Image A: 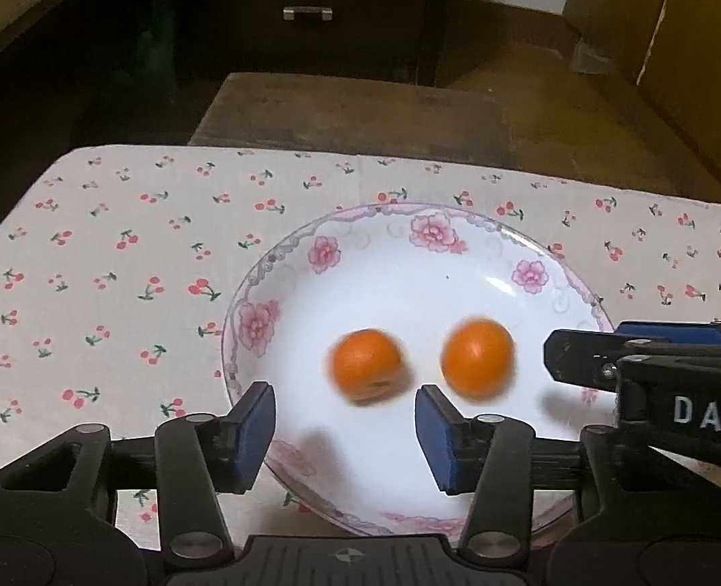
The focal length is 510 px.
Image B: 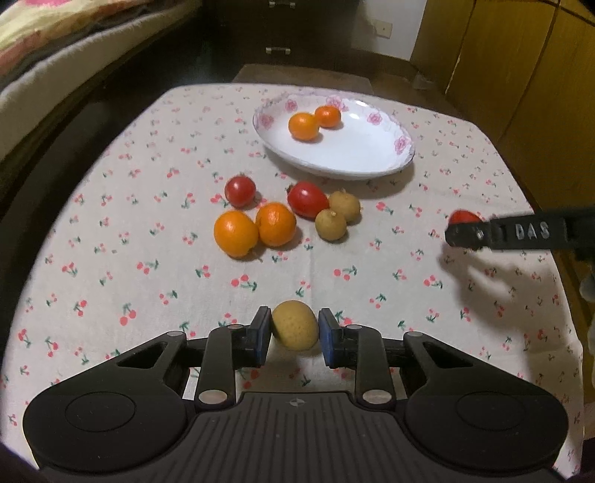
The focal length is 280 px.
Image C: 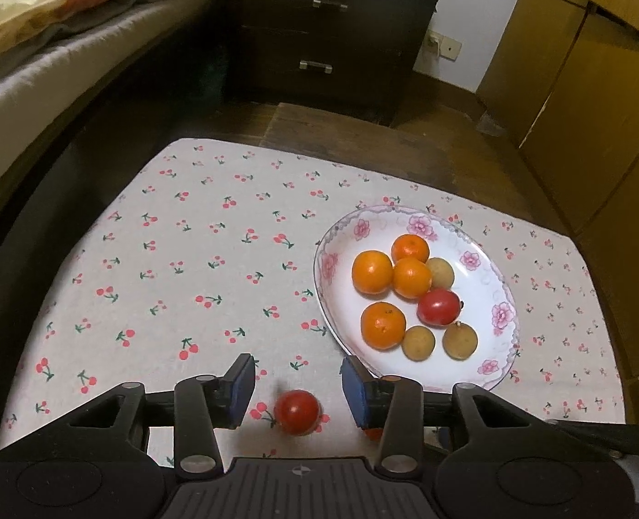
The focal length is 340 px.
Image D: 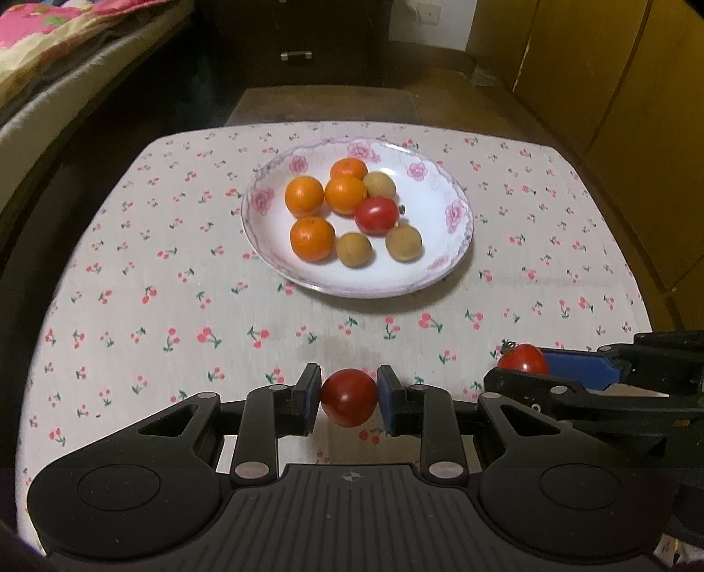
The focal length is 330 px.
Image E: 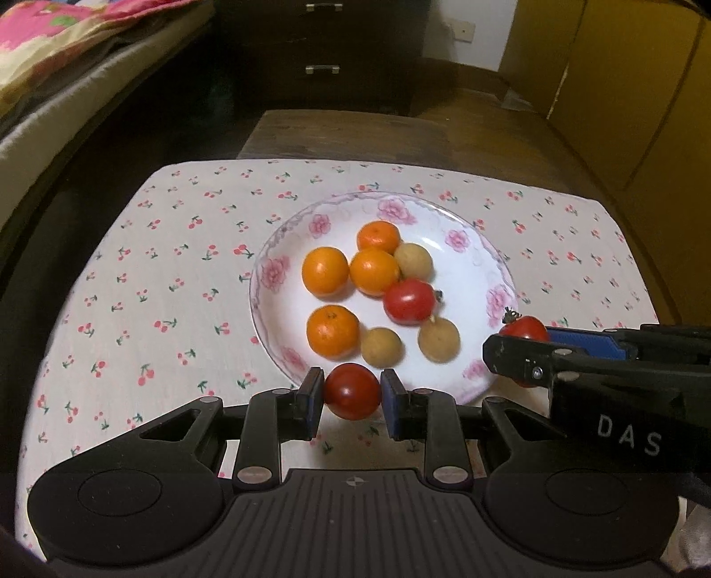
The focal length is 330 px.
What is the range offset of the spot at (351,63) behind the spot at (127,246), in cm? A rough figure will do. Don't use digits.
fifty-one centimetres
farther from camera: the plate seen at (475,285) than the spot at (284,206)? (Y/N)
N
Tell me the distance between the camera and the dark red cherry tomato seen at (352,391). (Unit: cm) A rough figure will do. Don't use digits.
fourteen centimetres
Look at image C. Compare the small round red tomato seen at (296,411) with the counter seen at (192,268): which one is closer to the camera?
the small round red tomato
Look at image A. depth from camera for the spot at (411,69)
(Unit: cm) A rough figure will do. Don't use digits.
ninety-eight centimetres
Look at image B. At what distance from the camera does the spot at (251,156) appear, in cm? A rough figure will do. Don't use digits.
thirty centimetres
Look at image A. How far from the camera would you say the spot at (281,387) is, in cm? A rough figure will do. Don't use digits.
twenty-two centimetres
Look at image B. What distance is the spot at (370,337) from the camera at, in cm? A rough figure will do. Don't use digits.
ten centimetres
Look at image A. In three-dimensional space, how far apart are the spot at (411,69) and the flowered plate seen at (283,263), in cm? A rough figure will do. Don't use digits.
eighty-seven centimetres
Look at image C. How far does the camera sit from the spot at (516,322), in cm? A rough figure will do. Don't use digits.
twenty-six centimetres
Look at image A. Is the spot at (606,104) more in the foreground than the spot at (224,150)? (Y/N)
N
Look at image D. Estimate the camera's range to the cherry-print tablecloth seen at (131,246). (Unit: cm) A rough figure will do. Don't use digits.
twenty-six centimetres
